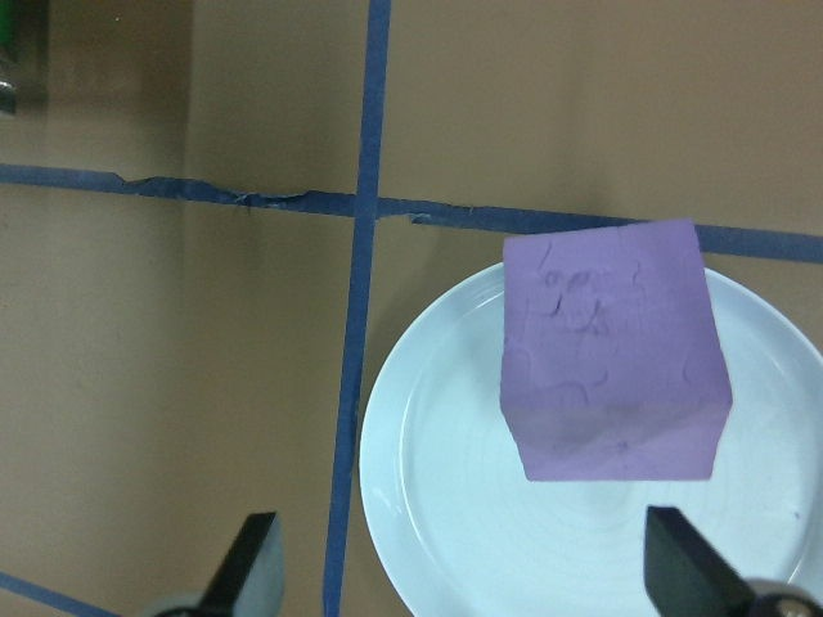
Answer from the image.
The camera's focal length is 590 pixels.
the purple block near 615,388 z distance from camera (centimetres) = 16.4
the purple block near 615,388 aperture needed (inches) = 2.3
